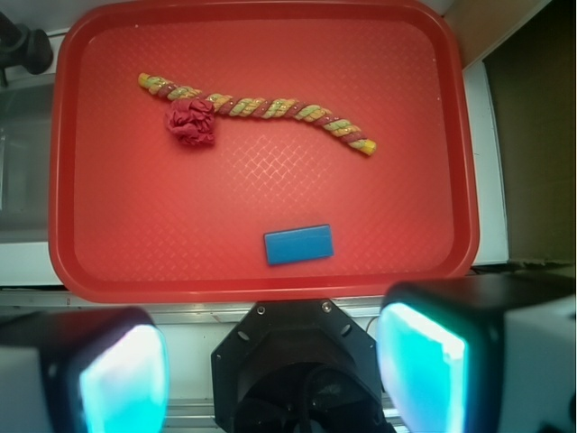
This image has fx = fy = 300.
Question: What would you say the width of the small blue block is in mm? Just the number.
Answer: 29

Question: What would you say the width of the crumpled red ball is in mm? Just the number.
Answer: 41

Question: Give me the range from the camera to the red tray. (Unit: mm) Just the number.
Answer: 284

